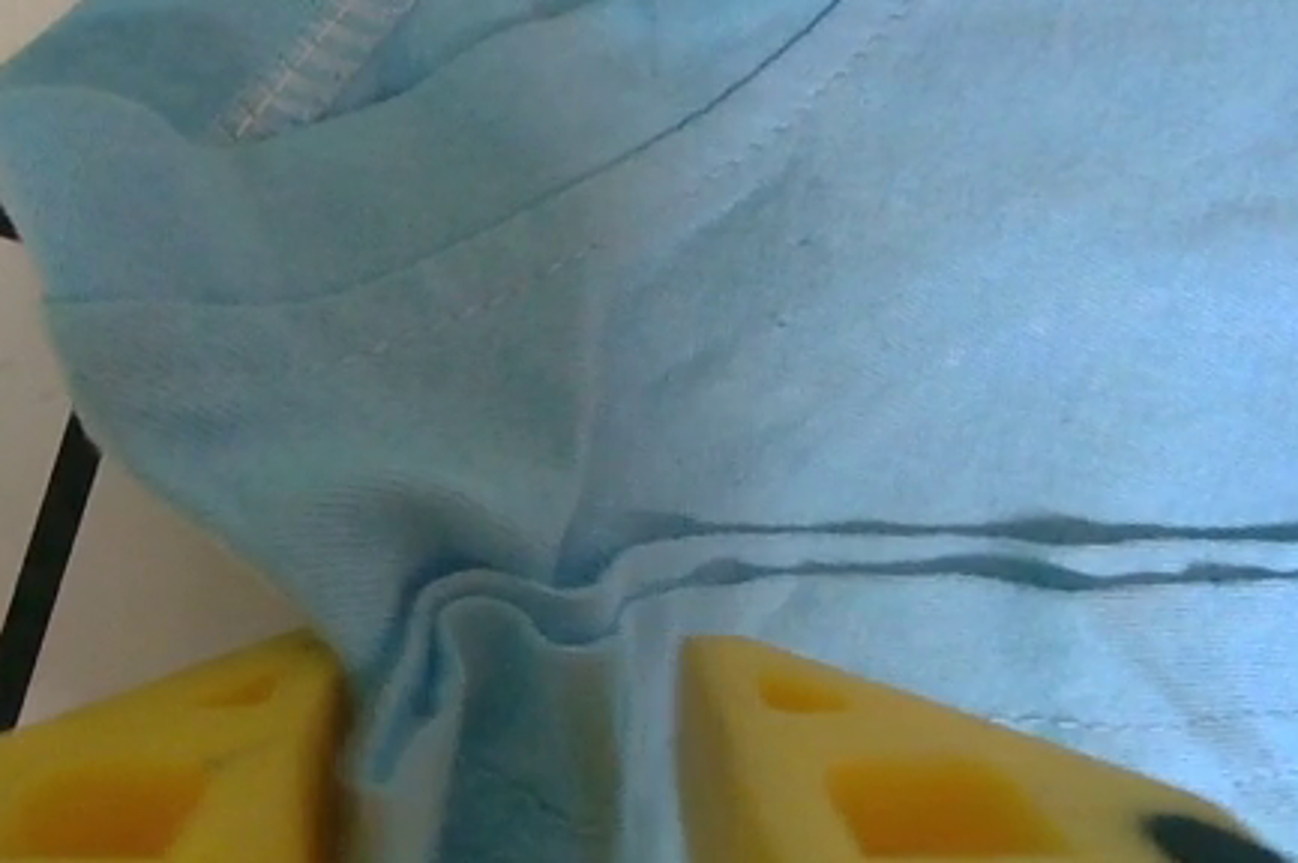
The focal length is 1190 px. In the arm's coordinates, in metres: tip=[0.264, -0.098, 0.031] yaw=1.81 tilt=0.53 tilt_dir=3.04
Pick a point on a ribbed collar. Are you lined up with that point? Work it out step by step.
Ribbed collar: pixel (511, 127)
Going straight down, the gripper lands at: (506, 676)
Error right in the image ≈ 0.003 m
Error up in the image ≈ 0.047 m
Image right, in the arm's axes = (cos(yaw), sin(yaw)) = (cos(1.81), sin(1.81)) = (-0.237, 0.972)
Image up, in the arm's axes = (-sin(yaw), cos(yaw)) = (-0.972, -0.237)
Move = error right · image right + error up · image up = 0.003 · (-0.237, 0.972) + 0.047 · (-0.972, -0.237) = (-0.046, -0.008) m
Target = tip + move = (0.264, -0.098) + (-0.046, -0.008) = (0.218, -0.106) m
Length of the move = √((-0.046)² + (-0.008)²) = 0.047 m
Lined up (within 0.02 m)? 0.047 ≥ 0.02, so no
